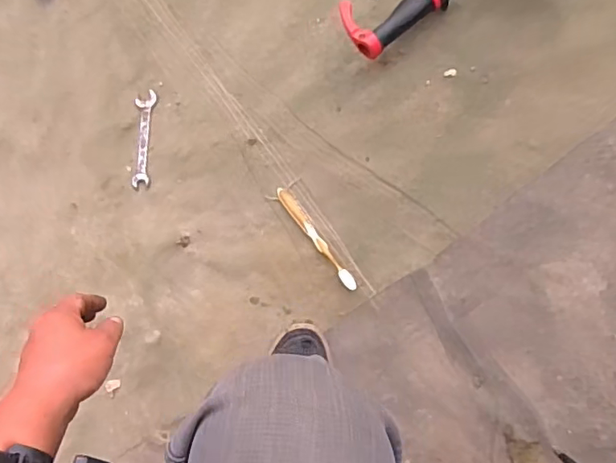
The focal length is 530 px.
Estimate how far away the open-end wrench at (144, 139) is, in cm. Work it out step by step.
Edge pixels: (149, 89), (139, 190)
Actual size across the line of sight ~ 15.6 cm
Apparent size = sqrt((149 - 139)**2 + (190 - 89)**2) = 101 px
Distance = focal length * actual size / apparent size = 530 * 15.6 / 101 = 81.9 cm
